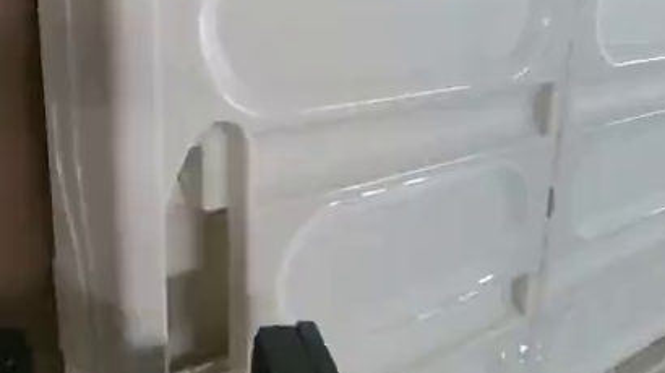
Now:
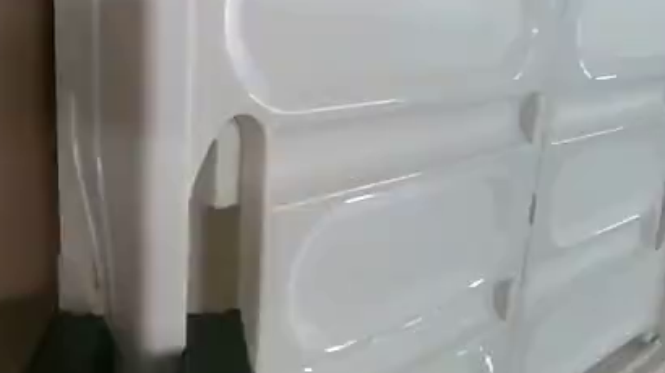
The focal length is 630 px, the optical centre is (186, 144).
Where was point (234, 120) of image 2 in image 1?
[217, 126]
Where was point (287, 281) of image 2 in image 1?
[278, 281]
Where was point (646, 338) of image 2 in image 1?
out of view
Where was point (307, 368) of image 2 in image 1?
hidden
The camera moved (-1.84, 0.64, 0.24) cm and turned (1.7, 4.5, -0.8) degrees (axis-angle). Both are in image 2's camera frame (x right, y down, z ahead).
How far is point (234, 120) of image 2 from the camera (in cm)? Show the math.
Match in image 1: (217, 126)
Lens distortion: small
Corrected for the turn = (217, 126) rotated by (-1.7, -4.5, 0.8) degrees = (168, 145)
Shift in x = 168 - 234 = -66 px
Pixels from centre = 168 - 186 = -18 px
Depth = (focal length * move right - pixels from centre * move ahead) / shift = (630 * (-1.84) - (-18) * 0.24) / (-66) = (-1159.2 - (-4.32)) / (-66) = -1154.88 / (-66) = 17.5 cm
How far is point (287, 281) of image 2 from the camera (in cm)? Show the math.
Match in image 1: (278, 281)
Lens distortion: small
Corrected for the turn = (278, 281) rotated by (-1.7, -4.5, 0.8) degrees = (226, 300)
Shift in x = 226 - 287 = -61 px
Pixels from centre = 226 - 186 = 40 px
Depth = (focal length * move right - pixels from centre * move ahead) / shift = (630 * (-1.84) - 40 * 0.24) / (-61) = (-1159.2 - 9.6) / (-61) = -1168.8 / (-61) = 19.2 cm
